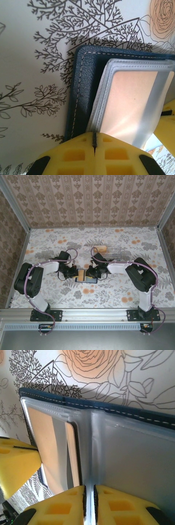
Checking alignment with the peach-coloured credit card at pixel column 130, row 102: does the arm go left or right?
Answer:
Going by the photo, right.
Which way, up or down in its own camera frame, should the end effector shift to point directly at the peach-coloured credit card at pixel column 130, row 102?
Answer:
That's a move up.
how far ahead of the gripper tips is the peach-coloured credit card at pixel column 130, row 102 along its axis
Answer:
That'd be 1.1 cm.
